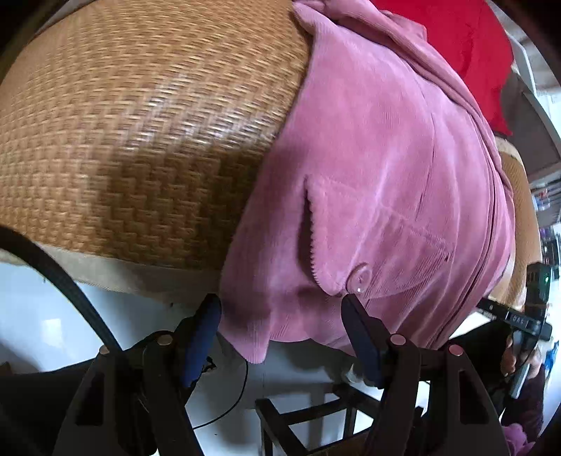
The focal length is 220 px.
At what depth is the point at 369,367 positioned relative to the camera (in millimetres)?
68

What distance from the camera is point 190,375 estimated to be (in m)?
0.060

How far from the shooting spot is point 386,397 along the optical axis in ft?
0.142

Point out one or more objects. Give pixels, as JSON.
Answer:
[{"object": "woven mat", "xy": [140, 123]}, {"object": "pink corduroy garment", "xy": [379, 168]}, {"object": "red cloth", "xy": [456, 42]}]

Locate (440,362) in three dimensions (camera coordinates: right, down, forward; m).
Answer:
(0.062, 0.047, 0.056)

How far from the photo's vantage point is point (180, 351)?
0.209ft

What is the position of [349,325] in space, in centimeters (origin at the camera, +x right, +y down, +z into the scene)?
(3.3, 4.1, 9.5)

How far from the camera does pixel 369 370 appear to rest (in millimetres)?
67

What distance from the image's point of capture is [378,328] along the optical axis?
0.078 metres

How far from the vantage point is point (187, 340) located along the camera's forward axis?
0.069 metres

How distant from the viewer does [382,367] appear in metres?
0.061

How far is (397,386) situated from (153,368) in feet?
0.249
